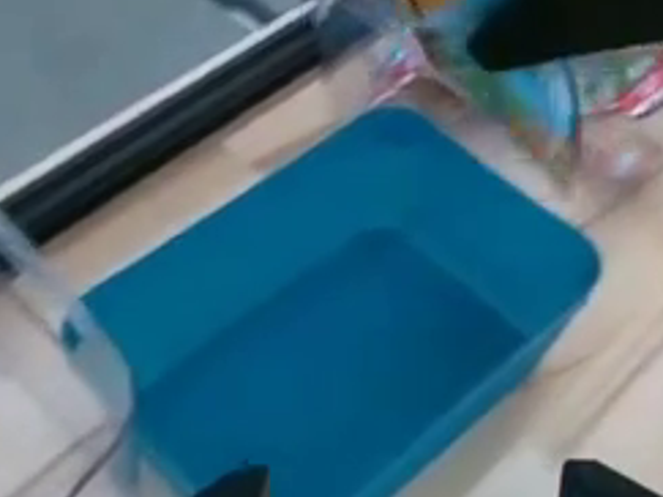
<question>Need the closer of the tray located at 336,359 and point 598,192 to the camera.</question>
<answer>The tray located at 336,359</answer>
<question>the depth at point 448,449, in inches?</question>
<answer>14.5 in</answer>
<question>Quick check: how far is point 315,389 from the tray located at 336,359, in inches?</question>
<answer>0.7 in</answer>
<question>If I'm looking through this camera, how far away is point 336,449, in inches?</question>
<answer>14.4 in</answer>
<question>Can you tell how far point 165,159 is from the camera, in inches?</question>
<answer>18.4 in</answer>
<question>What's the distance to point 356,173 from the camera position, in inches?</question>
<answer>16.2 in</answer>
<question>What's the depth to point 315,389, in inches?</question>
<answer>15.1 in</answer>
